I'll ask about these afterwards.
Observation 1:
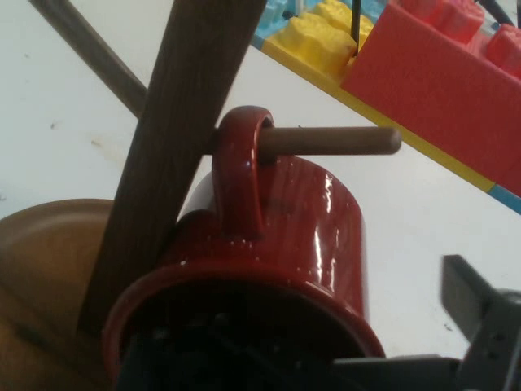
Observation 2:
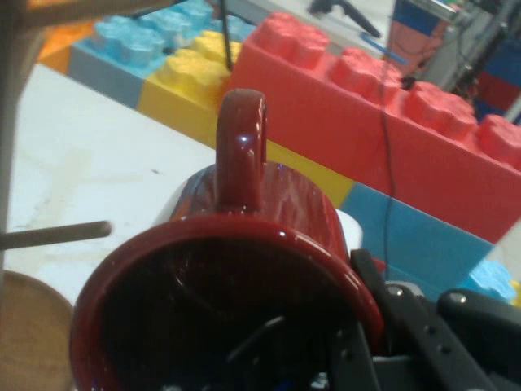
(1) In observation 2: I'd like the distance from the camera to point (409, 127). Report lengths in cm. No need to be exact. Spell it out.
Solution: eighty-five centimetres
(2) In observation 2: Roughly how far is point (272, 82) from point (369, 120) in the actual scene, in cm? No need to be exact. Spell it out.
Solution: eighteen centimetres
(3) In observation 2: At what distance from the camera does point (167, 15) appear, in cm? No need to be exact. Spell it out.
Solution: one hundred seven centimetres
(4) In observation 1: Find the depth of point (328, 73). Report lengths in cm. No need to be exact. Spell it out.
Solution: eighty-two centimetres
